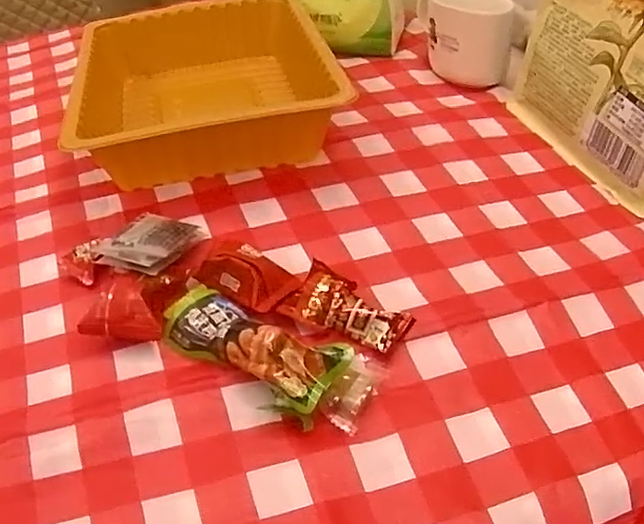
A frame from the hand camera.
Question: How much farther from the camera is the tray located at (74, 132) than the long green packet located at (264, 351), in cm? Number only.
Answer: 12.6

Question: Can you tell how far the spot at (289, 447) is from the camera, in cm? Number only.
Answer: 34.8

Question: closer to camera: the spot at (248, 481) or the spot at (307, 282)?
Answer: spot at (248, 481)

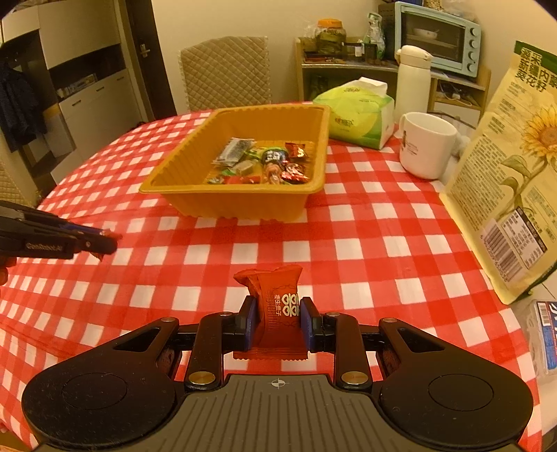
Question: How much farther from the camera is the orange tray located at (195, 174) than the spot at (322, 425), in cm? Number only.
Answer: 32.7

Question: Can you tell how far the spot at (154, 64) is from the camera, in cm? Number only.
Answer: 234.8

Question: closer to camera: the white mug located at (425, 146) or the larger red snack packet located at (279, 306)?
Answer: larger red snack packet

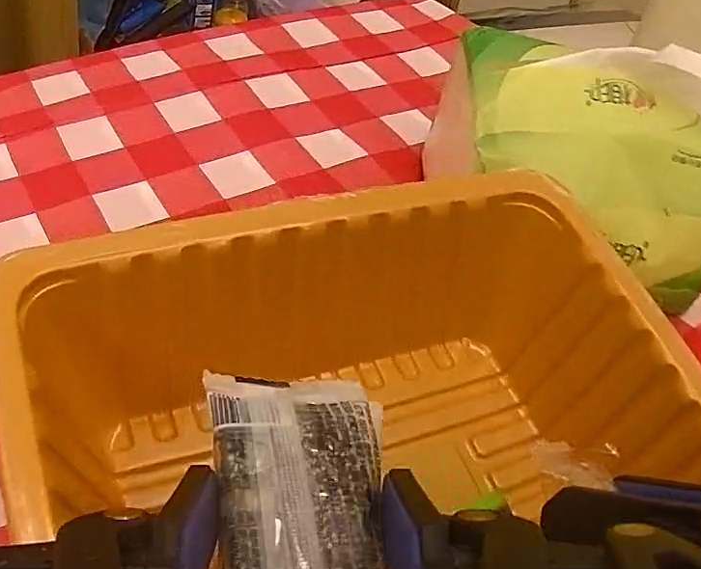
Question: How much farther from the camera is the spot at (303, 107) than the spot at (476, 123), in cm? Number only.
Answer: 11.0

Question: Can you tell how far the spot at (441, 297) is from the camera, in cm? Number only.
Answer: 27.7

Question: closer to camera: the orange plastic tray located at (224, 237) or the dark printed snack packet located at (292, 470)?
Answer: dark printed snack packet

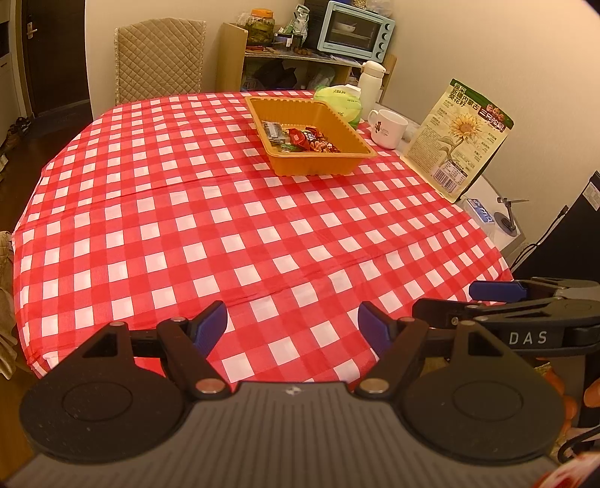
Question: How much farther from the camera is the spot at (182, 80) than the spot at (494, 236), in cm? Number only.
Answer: 58.2

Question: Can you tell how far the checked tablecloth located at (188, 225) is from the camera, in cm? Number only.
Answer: 38.8

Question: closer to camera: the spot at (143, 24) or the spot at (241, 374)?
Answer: spot at (241, 374)

